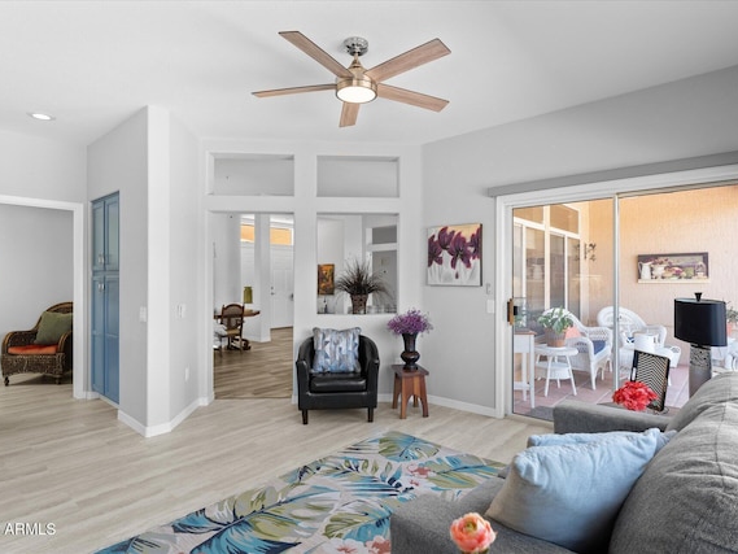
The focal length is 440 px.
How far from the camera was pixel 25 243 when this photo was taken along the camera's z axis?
20.3 ft

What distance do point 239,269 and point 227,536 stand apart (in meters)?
7.70

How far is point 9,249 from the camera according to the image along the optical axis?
19.9ft

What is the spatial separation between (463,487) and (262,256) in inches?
288

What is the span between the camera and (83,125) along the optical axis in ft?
14.1

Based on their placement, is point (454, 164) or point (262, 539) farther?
point (454, 164)

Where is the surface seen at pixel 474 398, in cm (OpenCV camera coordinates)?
(107, 123, 439)

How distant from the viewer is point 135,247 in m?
3.99

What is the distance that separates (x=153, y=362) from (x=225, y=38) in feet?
8.79

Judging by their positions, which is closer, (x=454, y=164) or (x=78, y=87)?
(x=78, y=87)

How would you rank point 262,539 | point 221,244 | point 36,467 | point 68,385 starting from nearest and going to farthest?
point 262,539 < point 36,467 < point 68,385 < point 221,244

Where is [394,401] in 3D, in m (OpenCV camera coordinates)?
(0.27, 1.28, 4.47)

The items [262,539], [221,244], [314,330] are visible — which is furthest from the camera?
[221,244]

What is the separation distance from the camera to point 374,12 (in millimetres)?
2434

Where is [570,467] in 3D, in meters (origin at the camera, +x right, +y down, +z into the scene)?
(0.53, 0.50, 1.14)

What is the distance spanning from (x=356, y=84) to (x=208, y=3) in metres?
0.89

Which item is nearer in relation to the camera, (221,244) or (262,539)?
(262,539)

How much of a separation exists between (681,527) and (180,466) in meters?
3.15

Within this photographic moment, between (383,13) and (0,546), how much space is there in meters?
3.45

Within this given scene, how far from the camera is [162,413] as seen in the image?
387 cm

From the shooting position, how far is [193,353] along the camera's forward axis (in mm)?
4546

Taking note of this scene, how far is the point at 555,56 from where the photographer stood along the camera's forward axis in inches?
114

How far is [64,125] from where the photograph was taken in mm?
4283
